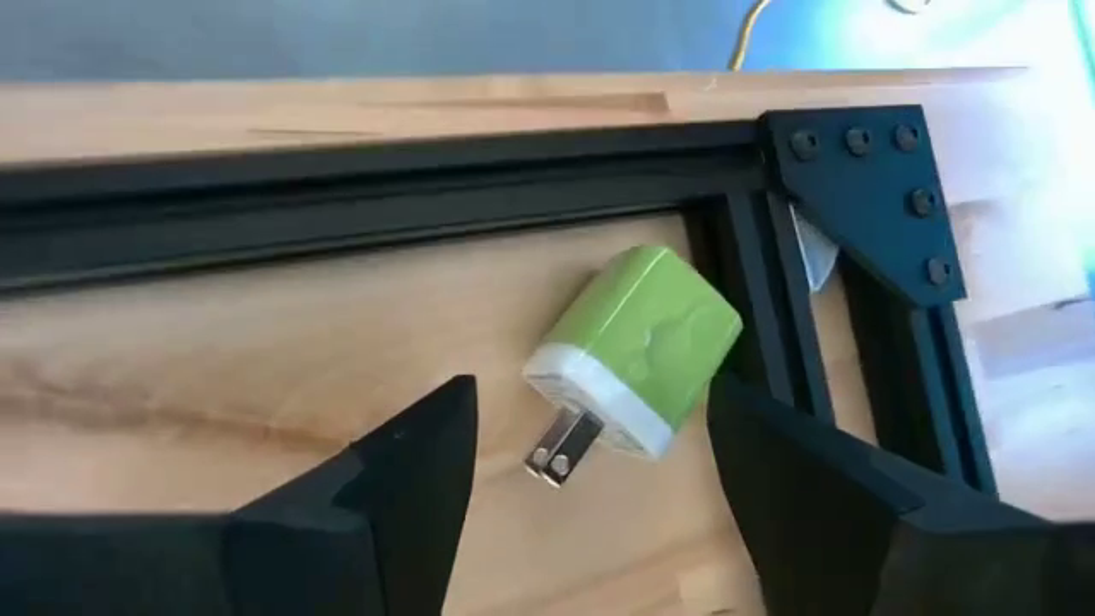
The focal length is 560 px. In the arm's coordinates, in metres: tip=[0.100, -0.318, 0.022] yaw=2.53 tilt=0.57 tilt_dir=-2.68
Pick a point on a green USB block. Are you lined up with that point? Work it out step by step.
Green USB block: at (621, 367)
Where the gripper would land: (588, 398)
Gap right in the image ≈ 0.008 m
Gap up in the image ≈ 0.007 m
Image right, in the arm's axes = (cos(yaw), sin(yaw)) = (cos(2.53), sin(2.53)) = (-0.819, 0.574)
Image up, in the arm's axes = (-sin(yaw), cos(yaw)) = (-0.574, -0.819)
Move = gap right × image right + gap up × image up = 0.008 × (-0.819, 0.574) + 0.007 × (-0.574, -0.819) = (-0.011, -0.001) m
New position = tip + move = (0.100, -0.318) + (-0.011, -0.001) = (0.089, -0.319) m
Distance to move = √((-0.011)² + (-0.001)²) = 0.011 m
Lined up (within 0.02 m)? 0.011 < 0.02, so yes
